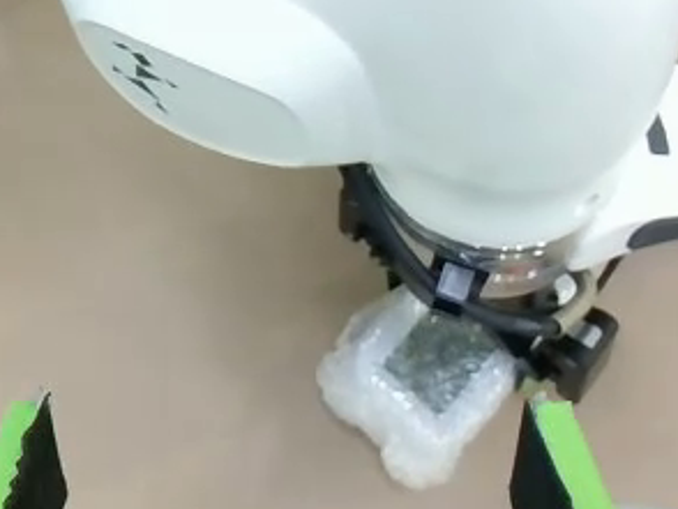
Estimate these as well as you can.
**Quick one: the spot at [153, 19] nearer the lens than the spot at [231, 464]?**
Yes.

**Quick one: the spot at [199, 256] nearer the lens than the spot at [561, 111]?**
No.

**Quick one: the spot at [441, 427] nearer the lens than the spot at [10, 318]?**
Yes.

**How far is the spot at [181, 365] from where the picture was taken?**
476 mm.

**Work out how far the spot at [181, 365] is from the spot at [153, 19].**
315 mm.

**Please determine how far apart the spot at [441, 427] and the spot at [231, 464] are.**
123 mm.

